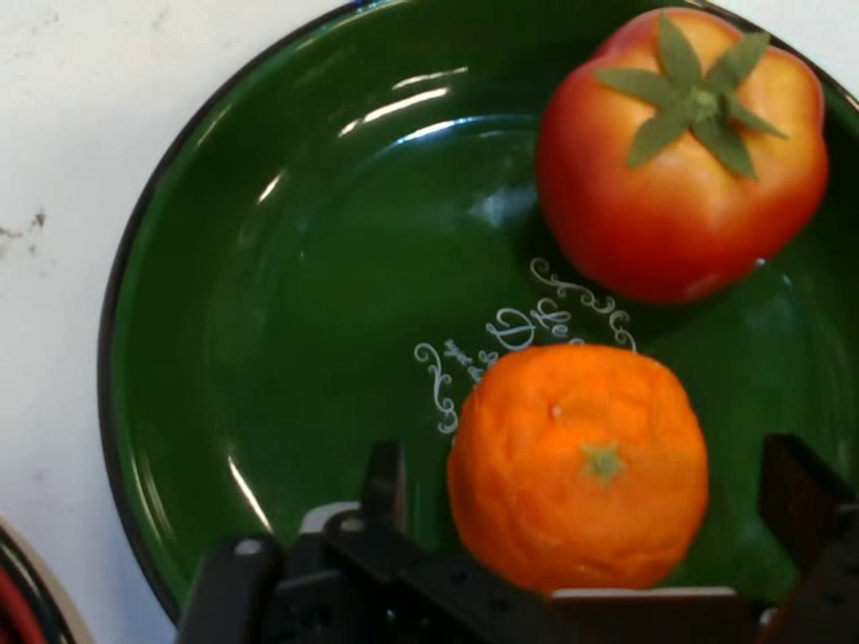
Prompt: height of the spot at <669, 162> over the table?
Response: ~6.0 centimeters

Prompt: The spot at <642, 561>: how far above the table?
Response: ~4.4 centimeters

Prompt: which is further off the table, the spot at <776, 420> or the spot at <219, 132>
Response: the spot at <219, 132>

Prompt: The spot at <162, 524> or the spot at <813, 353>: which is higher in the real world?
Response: the spot at <162, 524>

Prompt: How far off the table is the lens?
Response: ~22.8 centimeters

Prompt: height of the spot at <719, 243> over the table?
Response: ~5.0 centimeters

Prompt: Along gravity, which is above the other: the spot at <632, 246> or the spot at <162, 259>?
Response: the spot at <632, 246>

